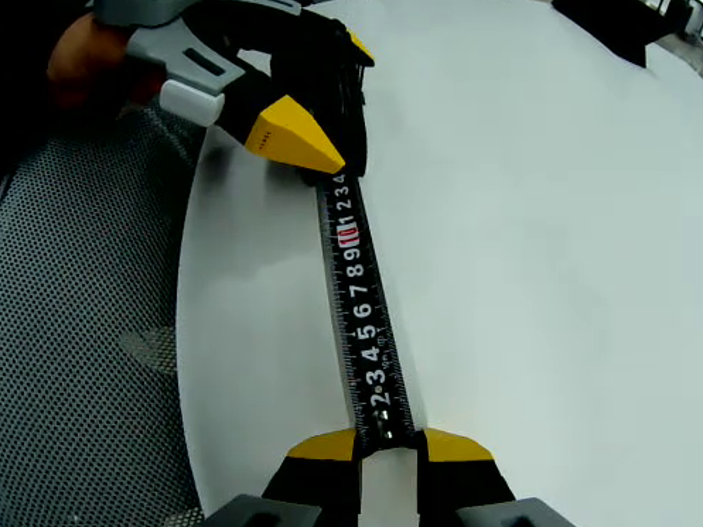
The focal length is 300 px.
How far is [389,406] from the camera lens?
0.352ft

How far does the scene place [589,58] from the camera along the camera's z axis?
0.193 meters

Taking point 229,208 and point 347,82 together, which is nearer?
point 347,82

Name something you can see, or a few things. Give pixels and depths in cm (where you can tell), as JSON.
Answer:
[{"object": "blade", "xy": [358, 334], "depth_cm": 12.5}, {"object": "case", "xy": [320, 65], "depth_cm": 13.8}, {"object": "mesh chair", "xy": [62, 345]}]

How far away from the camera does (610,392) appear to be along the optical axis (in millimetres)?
100

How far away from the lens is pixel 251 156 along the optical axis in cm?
19.5

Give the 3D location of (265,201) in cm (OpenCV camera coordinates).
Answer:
(-5.3, -3.8, 17.6)

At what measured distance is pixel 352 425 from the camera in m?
0.122

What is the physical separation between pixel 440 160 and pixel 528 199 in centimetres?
5.6

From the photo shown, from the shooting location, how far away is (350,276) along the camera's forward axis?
13.6 centimetres

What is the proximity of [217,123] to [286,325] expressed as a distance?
106mm

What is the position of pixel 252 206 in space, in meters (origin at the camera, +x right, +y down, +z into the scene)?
(-0.062, -0.035, 0.177)

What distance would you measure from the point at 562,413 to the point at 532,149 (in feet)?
0.520

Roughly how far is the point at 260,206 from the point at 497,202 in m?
0.137

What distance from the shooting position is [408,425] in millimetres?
103

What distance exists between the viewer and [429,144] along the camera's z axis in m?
0.171

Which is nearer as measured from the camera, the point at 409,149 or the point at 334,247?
the point at 334,247

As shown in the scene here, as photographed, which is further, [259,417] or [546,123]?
[546,123]
